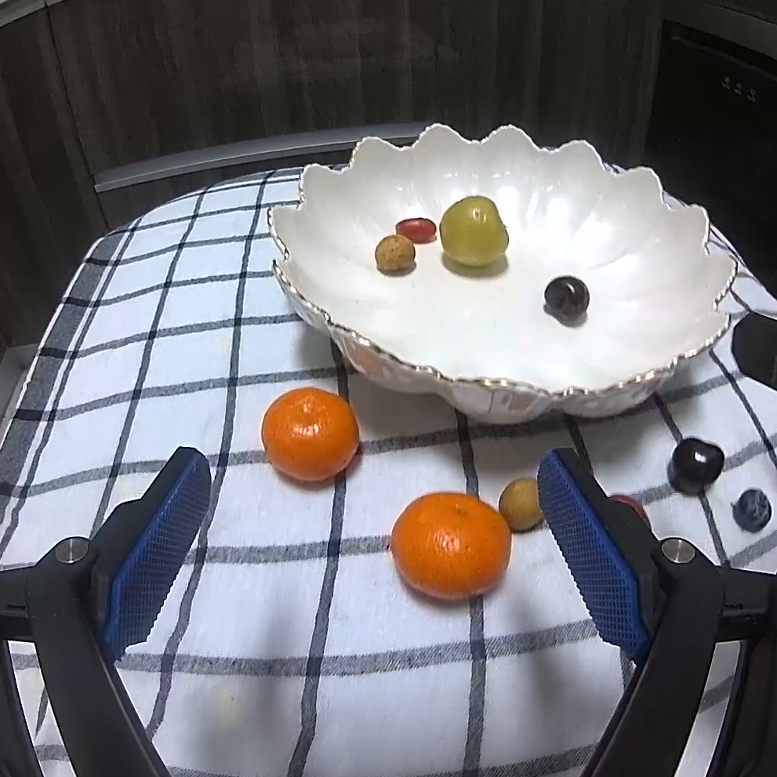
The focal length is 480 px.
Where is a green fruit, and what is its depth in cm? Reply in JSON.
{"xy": [472, 232], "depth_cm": 30.2}
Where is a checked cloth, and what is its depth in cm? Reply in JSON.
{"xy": [223, 340], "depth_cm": 29.3}
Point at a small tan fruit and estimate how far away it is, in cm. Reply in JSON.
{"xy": [519, 505], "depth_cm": 18.5}
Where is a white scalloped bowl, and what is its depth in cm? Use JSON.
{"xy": [639, 230], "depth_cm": 31.2}
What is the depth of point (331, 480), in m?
0.219
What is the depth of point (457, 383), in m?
0.180
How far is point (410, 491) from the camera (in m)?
0.213
